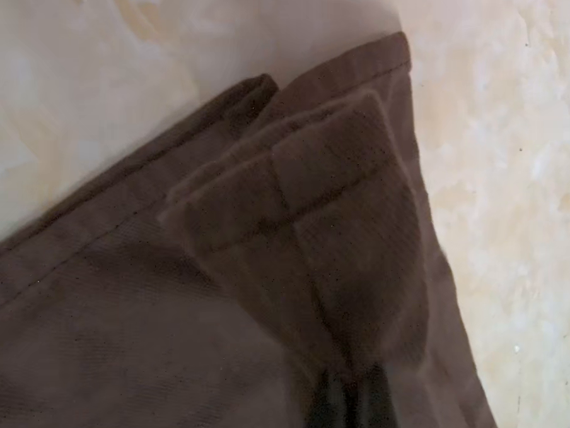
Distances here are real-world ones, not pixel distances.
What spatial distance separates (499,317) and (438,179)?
0.402ft

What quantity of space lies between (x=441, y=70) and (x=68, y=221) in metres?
0.186

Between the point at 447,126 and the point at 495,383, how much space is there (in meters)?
0.188

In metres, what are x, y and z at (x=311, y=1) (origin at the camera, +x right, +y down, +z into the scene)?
(0.012, -0.087, 0.175)

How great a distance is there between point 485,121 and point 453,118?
1.19 inches

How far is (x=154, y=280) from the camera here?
17.4cm

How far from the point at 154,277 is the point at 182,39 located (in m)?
0.084

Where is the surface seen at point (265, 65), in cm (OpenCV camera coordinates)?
(-0.7, -5.8, 17.4)

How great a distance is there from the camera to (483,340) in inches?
11.42

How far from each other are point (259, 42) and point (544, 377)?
1.122ft

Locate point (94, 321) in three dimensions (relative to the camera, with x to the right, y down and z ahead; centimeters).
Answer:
(-6.5, 3.4, 16.8)

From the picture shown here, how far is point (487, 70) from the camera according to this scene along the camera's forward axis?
0.774ft

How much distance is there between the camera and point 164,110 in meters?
0.161

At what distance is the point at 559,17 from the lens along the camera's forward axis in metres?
0.259

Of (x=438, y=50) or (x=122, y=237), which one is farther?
(x=438, y=50)

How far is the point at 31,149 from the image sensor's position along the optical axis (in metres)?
0.147

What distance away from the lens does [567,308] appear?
0.341 metres

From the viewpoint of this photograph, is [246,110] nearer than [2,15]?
No

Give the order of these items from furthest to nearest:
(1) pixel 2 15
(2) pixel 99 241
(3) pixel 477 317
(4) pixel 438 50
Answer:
(3) pixel 477 317 → (4) pixel 438 50 → (2) pixel 99 241 → (1) pixel 2 15

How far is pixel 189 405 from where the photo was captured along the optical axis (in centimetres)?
19.3

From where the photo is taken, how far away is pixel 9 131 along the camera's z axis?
143mm

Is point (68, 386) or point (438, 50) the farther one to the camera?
point (438, 50)

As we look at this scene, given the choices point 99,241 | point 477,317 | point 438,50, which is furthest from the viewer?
point 477,317
